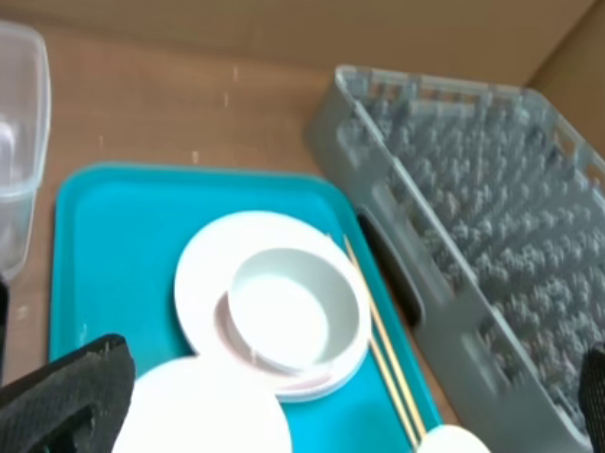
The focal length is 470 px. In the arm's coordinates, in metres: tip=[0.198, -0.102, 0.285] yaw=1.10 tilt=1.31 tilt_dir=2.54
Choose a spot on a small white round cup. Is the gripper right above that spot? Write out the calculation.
Small white round cup: pixel (293, 299)
Spot straight below the gripper: below the image
Offset right in the image: about 0.077 m
Offset up in the image: about 0.215 m
Image right, in the arm's axes = (cos(yaw), sin(yaw)) = (cos(1.10), sin(1.10)) = (0.454, 0.891)
Image up, in the arm's axes = (-sin(yaw), cos(yaw)) = (-0.891, 0.454)
Move = offset right * image right + offset up * image up = 0.077 * (0.454, 0.891) + 0.215 * (-0.891, 0.454) = (-0.157, 0.166) m
Target = tip + move = (0.198, -0.102) + (-0.157, 0.166) = (0.041, 0.064) m
Length of the move = sqrt((-0.157)^2 + 0.166^2) = 0.228 m
Lined up (within 0.02 m)? 0.228 >= 0.02, so no
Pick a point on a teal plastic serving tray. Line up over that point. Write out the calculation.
Teal plastic serving tray: pixel (133, 208)
Spot straight below the gripper: below the image
Offset right in the image: about -0.090 m
Offset up in the image: about 0.269 m
Image right, in the arm's axes = (cos(yaw), sin(yaw)) = (cos(1.10), sin(1.10)) = (0.454, 0.891)
Image up, in the arm's axes = (-sin(yaw), cos(yaw)) = (-0.891, 0.454)
Move = offset right * image right + offset up * image up = -0.090 * (0.454, 0.891) + 0.269 * (-0.891, 0.454) = (-0.281, 0.042) m
Target = tip + move = (0.198, -0.102) + (-0.281, 0.042) = (-0.083, -0.060) m
Length of the move = sqrt((-0.281)^2 + 0.042^2) = 0.284 m
Already lined up (within 0.02 m)? 0.284 >= 0.02, so no
